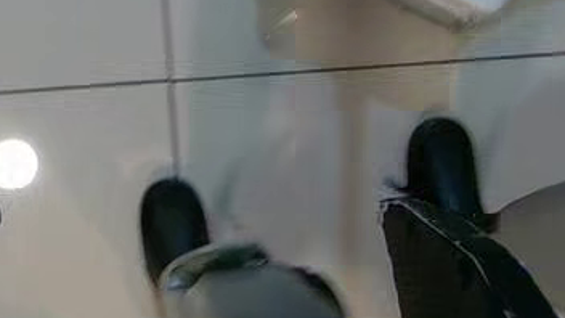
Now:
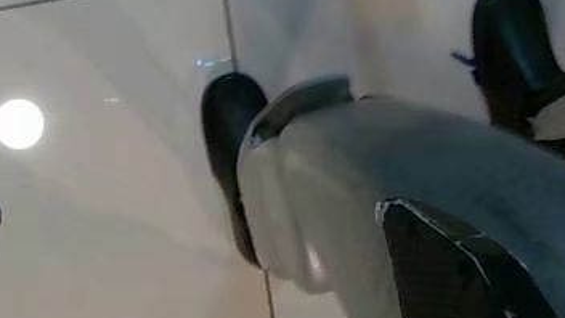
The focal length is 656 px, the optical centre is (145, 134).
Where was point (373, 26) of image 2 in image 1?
[311, 146]
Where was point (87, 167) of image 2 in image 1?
[27, 254]
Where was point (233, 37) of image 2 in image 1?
[176, 144]
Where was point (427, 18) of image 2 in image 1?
[364, 144]
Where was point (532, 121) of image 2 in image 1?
hidden
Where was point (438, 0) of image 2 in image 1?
[376, 128]
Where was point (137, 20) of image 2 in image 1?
[88, 119]
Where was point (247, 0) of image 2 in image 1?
[194, 111]
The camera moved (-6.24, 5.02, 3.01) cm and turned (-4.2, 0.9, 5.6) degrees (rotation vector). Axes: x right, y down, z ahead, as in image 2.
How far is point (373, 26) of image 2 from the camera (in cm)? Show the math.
Match in image 1: (311, 146)
Lens distortion: small
With the camera's turn undone = (311, 146) rotated by (4.2, -0.9, -5.6) degrees = (298, 82)
Disparity in x = 298 - 373 = -75 px
Pixels from centre = 298 - 145 = 153 px
Depth = (focal length × move right - pixels from centre × move ahead) / disparity = (656 × (-6.24) - 153 × 3.01) / (-75) = (-4093.44 - 460.53) / (-75) = -4553.97 / (-75) = 60.7 cm
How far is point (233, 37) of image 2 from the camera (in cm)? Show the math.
Match in image 1: (176, 144)
Lens distortion: small
With the camera's turn undone = (176, 144) rotated by (4.2, -0.9, -5.6) degrees = (164, 93)
Disparity in x = 164 - 233 = -69 px
Pixels from centre = 164 - 145 = 19 px
Depth = (focal length × move right - pixels from centre × move ahead) / disparity = (656 × (-6.24) - 19 × 3.01) / (-69) = (-4093.44 - 57.19) / (-69) = -4150.63 / (-69) = 60.2 cm
